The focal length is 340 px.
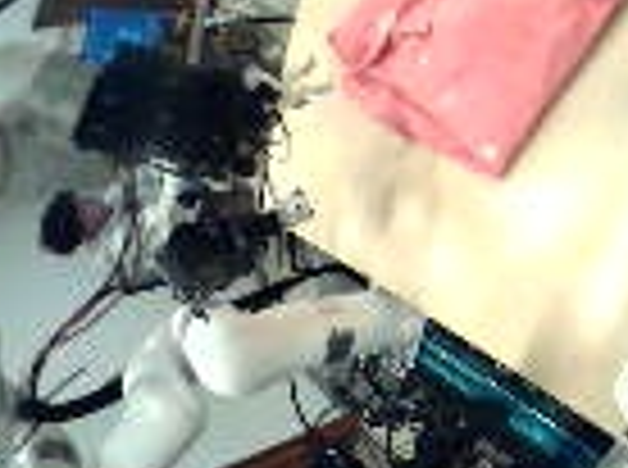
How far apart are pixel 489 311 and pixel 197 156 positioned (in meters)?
0.34

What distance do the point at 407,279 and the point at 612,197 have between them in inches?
11.36

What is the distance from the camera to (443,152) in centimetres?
40.7

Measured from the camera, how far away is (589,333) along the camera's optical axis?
252 millimetres

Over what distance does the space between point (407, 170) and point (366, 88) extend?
0.14m

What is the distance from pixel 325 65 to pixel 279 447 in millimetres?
1683

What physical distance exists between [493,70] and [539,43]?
0.05m

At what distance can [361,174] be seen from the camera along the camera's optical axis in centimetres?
55.7

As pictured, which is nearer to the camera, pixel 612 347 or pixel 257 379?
pixel 612 347

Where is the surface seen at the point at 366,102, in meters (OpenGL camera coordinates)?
(0.067, 0.196, -0.513)

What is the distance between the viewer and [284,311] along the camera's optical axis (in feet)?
1.47

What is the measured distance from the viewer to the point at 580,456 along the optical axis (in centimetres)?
26.7

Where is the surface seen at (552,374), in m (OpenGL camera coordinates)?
(0.248, -0.138, -0.280)

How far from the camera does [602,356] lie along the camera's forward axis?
0.24 meters

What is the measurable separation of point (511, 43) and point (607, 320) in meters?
0.29

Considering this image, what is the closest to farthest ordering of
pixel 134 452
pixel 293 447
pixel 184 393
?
pixel 134 452, pixel 184 393, pixel 293 447

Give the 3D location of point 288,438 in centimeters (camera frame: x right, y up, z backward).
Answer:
(-18.7, -105.3, -164.1)

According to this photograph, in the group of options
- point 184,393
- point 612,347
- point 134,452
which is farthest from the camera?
point 184,393

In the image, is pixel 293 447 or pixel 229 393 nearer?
pixel 229 393

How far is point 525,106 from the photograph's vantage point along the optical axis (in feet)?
0.98

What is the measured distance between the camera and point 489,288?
358 millimetres

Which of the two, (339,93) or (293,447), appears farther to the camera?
(293,447)

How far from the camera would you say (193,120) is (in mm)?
274
